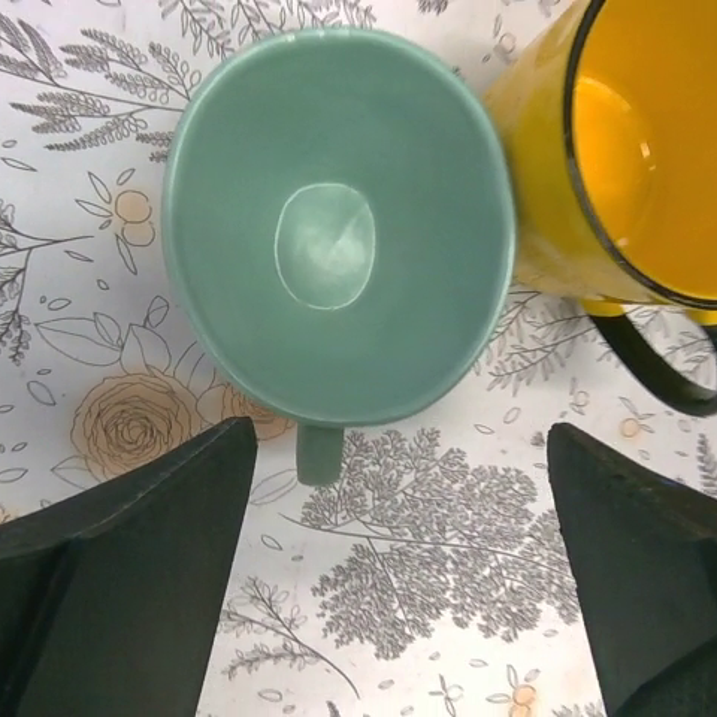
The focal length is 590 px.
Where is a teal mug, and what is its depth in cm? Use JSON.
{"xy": [342, 224], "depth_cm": 19.8}
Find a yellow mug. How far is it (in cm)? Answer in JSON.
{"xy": [687, 138], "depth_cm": 18.7}
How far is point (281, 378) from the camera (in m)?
0.151
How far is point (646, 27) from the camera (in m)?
0.162
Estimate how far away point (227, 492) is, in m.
0.132
